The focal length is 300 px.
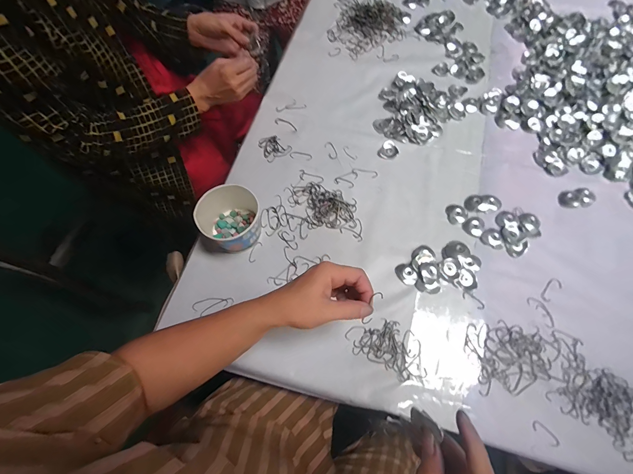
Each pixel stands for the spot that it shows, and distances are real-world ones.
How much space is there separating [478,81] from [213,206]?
60.0 centimetres

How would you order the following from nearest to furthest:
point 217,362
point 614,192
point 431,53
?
1. point 217,362
2. point 614,192
3. point 431,53

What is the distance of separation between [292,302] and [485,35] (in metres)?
0.784

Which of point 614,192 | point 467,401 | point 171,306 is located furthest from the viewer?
point 614,192

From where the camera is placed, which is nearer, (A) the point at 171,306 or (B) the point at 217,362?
(B) the point at 217,362

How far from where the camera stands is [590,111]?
0.579 m

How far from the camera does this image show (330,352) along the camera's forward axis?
0.439 metres

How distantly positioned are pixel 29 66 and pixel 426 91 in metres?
0.641

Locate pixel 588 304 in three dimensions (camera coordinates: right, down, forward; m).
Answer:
(0.409, 0.102, 0.457)

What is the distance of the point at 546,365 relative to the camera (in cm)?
42.6

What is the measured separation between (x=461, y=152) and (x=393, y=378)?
1.389 feet

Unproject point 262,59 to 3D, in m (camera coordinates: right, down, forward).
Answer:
(-0.187, -0.621, 1.065)

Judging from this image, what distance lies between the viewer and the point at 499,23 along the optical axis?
0.723m

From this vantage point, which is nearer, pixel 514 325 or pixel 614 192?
pixel 514 325

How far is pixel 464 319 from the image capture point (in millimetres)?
455

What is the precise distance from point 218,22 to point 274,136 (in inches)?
8.93

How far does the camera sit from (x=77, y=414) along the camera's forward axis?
0.220 meters

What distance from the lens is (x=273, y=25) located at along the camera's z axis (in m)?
0.986

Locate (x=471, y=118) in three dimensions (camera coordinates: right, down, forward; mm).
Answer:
(311, -239, 611)

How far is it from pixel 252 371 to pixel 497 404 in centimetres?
33.6

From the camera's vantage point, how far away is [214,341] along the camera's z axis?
0.331 meters

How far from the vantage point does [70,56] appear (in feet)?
1.429

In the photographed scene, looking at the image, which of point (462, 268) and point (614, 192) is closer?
point (462, 268)
